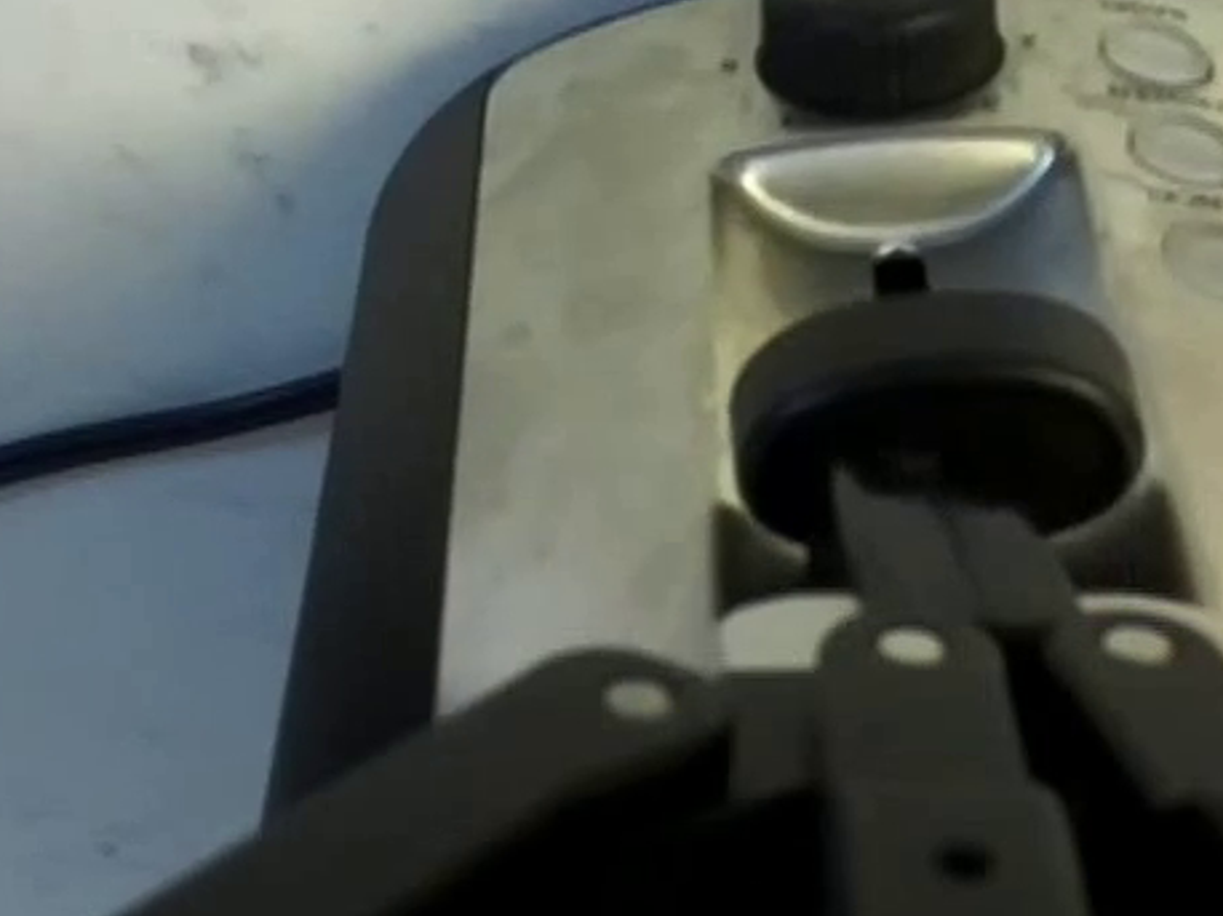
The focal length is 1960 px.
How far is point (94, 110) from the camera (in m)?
0.293
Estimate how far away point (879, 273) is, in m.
0.214
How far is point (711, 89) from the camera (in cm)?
23.0
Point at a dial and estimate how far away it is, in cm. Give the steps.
Position in the image: (879, 20)
Opposite edges: (762, 21), (997, 21)
Span in pixels = 997 - 762 = 235 px
True span ≈ 2.6 cm
Depth = focal length * true span / span in pixels = 1960 * 2.6 / 235 = 21.7 cm
